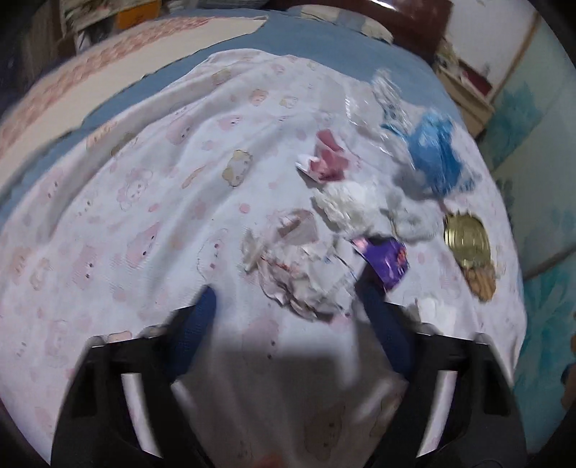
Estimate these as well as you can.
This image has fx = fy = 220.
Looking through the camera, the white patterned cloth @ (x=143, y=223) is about thirteen centimetres away.
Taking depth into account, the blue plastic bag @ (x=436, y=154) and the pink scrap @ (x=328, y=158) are ten centimetres apart.
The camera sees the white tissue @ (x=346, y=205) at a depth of fifteen centimetres.
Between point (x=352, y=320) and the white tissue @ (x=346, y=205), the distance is eight centimetres.
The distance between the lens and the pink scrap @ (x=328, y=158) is seventeen centimetres.
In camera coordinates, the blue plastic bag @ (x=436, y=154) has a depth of fifteen centimetres.
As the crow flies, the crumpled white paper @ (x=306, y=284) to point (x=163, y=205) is eleven centimetres.
